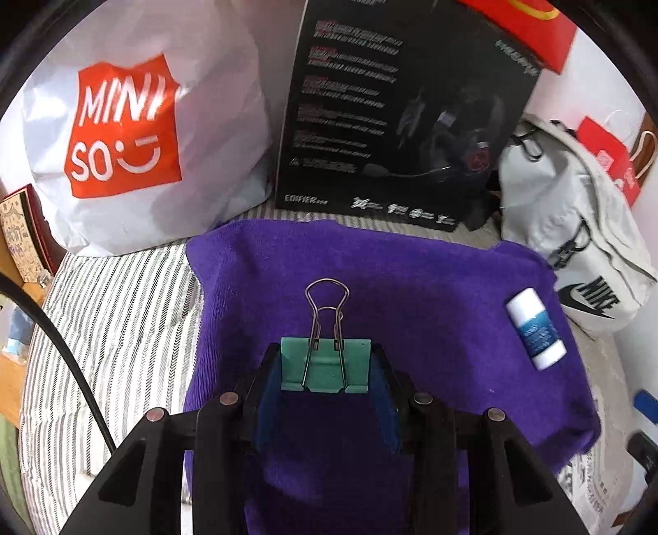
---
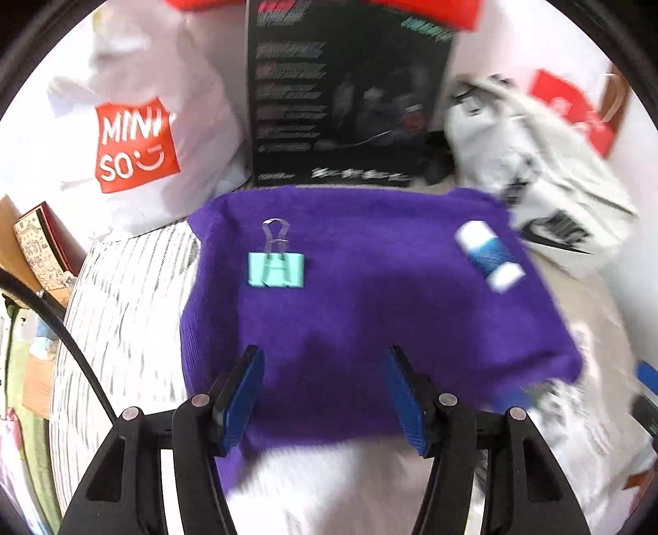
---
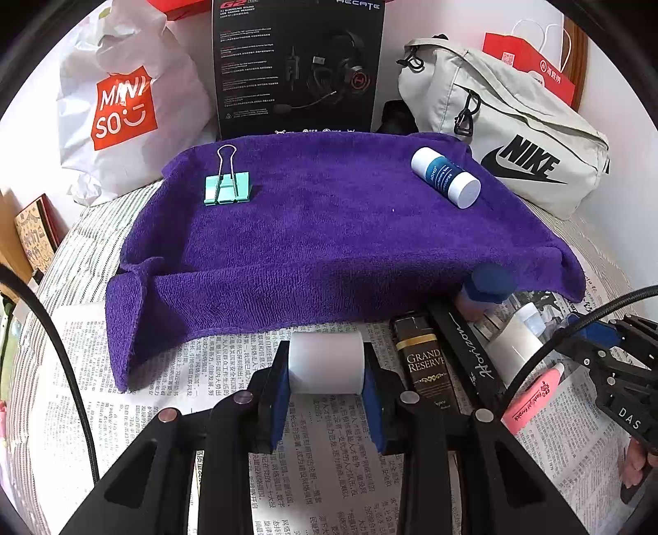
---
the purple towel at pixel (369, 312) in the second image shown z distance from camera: 19.9 centimeters
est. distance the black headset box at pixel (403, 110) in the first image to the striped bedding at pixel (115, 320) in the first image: 27.0 centimeters
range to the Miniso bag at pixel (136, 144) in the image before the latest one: 13.2 centimeters
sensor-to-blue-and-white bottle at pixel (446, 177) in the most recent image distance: 20.8 centimeters
